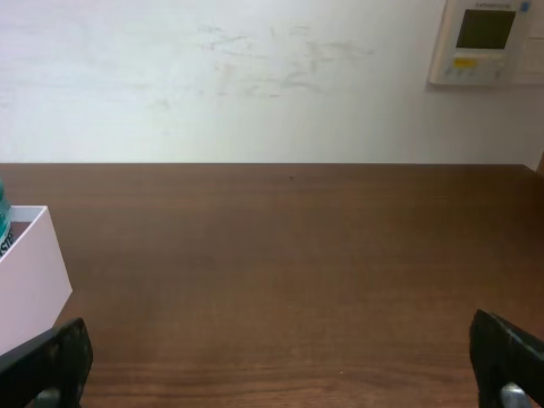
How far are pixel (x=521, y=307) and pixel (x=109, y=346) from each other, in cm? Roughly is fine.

About 38cm.

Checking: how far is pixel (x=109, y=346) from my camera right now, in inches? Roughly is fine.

About 12in.

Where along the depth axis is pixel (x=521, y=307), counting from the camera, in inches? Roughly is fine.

About 14in.

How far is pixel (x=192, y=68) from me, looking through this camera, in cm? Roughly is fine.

About 54cm.

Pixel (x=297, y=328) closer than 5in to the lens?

No.

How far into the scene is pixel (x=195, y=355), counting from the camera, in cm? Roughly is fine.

About 29cm.

